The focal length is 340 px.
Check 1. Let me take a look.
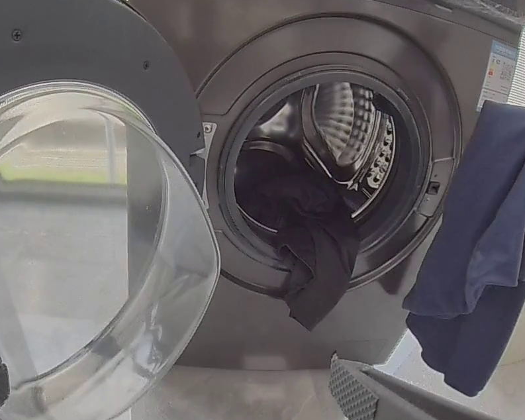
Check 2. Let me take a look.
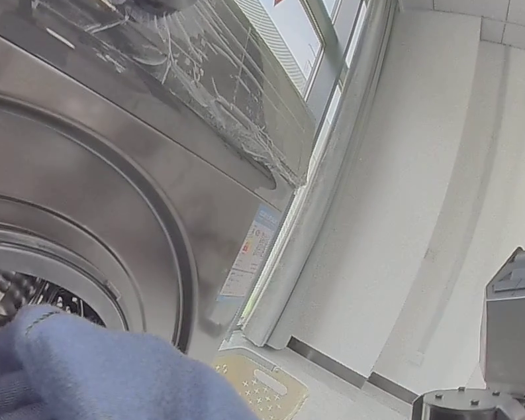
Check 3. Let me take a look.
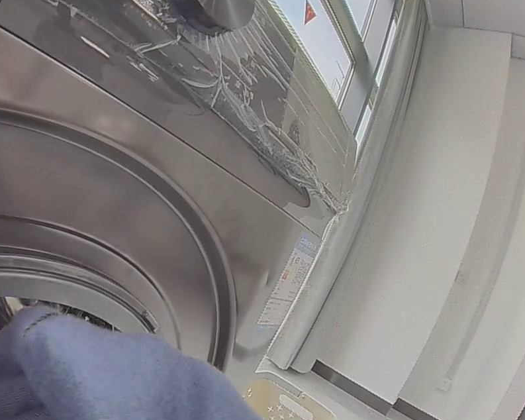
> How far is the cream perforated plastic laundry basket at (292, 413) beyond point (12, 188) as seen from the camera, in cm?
79.3
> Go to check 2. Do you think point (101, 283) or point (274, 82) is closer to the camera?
point (101, 283)
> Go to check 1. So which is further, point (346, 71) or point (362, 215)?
point (362, 215)
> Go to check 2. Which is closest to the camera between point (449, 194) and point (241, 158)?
point (241, 158)
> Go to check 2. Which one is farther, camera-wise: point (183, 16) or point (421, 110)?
point (421, 110)
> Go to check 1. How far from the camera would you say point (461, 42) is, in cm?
44.4
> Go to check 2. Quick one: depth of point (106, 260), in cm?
21.9
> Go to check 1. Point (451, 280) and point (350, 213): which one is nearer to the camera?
point (451, 280)
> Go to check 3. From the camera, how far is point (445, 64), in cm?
246.9
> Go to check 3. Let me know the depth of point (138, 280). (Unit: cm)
20.7
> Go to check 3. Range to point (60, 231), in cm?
15.3
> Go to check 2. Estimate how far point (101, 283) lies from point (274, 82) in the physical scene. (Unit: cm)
22.8
